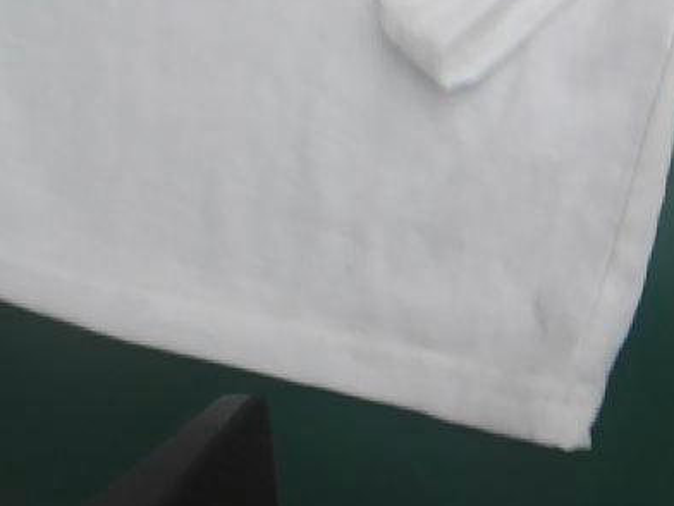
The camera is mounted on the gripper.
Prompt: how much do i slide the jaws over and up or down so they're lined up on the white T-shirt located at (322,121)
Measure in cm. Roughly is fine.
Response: left: 5cm; up: 1cm

